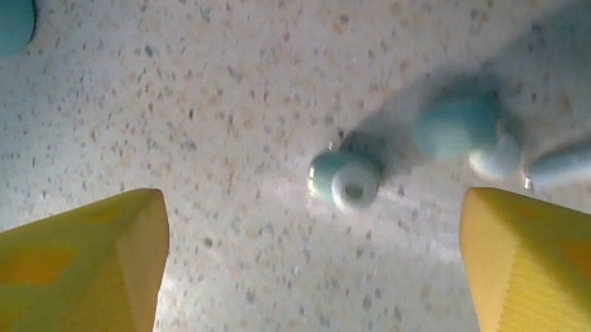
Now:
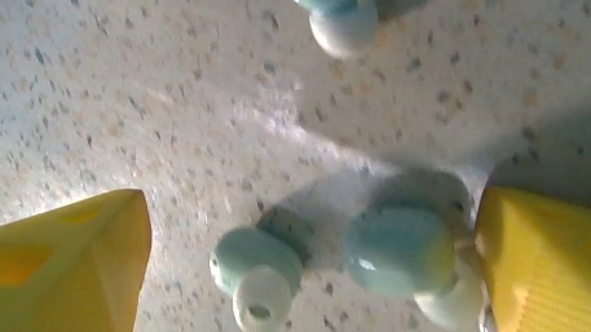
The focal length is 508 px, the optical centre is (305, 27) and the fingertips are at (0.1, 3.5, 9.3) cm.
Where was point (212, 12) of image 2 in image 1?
out of view
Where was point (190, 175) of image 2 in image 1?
[280, 122]
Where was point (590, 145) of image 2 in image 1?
[578, 26]
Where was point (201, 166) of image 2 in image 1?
[290, 112]
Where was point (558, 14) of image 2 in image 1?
out of view
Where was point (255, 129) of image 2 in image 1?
[334, 70]
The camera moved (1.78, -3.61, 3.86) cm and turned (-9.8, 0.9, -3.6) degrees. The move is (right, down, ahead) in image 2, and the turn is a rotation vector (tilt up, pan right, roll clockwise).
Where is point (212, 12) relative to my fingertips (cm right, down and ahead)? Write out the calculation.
Match in image 1: out of view, so can't triangulate
Estimated depth ≈ 11.4 cm
Right of the camera = (x - centre x) * depth / focal length = (212 - 305) * 11.4 / 508 = -2.1 cm
Down from the camera = (y - centre y) * depth / focal length = (12 - 27) * 11.4 / 508 = -0.3 cm
Offset = (right, down, depth) - fingertips = (-2.1, -0.3, 11.4) - (0.1, 3.5, 9.3) = (-2.2, -3.8, 2.1) cm
Between the fingers? no
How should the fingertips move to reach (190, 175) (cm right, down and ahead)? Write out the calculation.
Match in image 1: (280, 122)
Lens distortion: small
With the camera's turn undone = (280, 122) rotated by (9.8, -0.9, 3.6) degrees = (269, 32)
Shift in y = 32 - 175 = -143 px
Pixels from centre = 32 - 27 = 5 px
Depth = (focal length * move down - pixels from centre * move ahead) / shift = (508 * (-3.61) - 5 * 3.86) / (-143) = (-1833.88 - 19.3) / (-143) = -1853.18 / (-143) = 13.0 cm
Right of the camera = (x - centre x) * depth / focal length = (190 - 305) * 13.0 / 508 = -2.9 cm
Down from the camera = (y - centre y) * depth / focal length = (175 - 27) * 13.0 / 508 = 3.8 cm
Offset = (right, down, depth) - fingertips = (-2.9, 3.8, 13.0) - (0.1, 3.5, 9.3) = (-3.0, 0.3, 3.7) cm
Between the fingers? no
